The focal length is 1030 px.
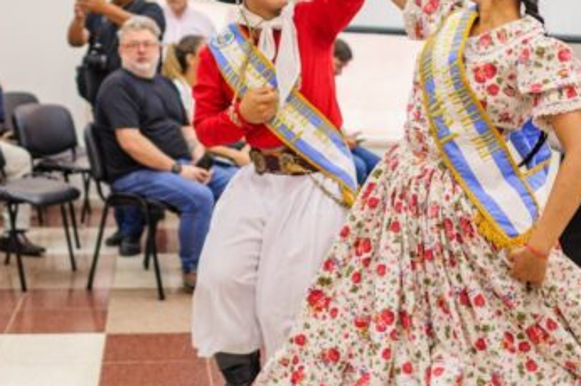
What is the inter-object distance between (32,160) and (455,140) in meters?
4.14

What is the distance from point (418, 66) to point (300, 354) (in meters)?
0.73

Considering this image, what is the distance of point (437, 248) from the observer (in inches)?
91.0

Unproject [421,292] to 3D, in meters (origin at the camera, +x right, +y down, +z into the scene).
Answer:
(0.30, 0.23, 2.34)

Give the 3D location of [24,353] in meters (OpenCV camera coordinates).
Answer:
(-0.99, 0.60, 3.94)

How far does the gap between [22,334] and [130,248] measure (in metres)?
1.59

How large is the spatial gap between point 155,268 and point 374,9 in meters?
3.07

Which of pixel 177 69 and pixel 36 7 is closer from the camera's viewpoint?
pixel 177 69

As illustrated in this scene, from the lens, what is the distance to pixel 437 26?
2479mm

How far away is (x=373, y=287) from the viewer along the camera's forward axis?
2392 mm

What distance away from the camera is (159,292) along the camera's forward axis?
4.85 meters

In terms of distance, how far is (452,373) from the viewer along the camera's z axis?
2.27 meters

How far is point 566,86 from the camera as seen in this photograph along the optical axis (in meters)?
2.14

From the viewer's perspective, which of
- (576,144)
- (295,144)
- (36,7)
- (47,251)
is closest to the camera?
(576,144)

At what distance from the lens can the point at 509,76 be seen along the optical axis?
2.23 metres

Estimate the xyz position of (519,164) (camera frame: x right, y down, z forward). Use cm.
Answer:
(53, -7, 236)

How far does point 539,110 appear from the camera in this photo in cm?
216

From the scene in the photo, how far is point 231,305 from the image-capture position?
296 cm

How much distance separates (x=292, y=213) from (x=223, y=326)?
1.31 feet

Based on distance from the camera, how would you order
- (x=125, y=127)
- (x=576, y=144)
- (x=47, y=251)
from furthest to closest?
(x=47, y=251) > (x=125, y=127) > (x=576, y=144)

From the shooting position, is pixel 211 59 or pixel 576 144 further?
pixel 211 59

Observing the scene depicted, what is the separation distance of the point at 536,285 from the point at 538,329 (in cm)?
10

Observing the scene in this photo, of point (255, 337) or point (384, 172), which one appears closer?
point (384, 172)
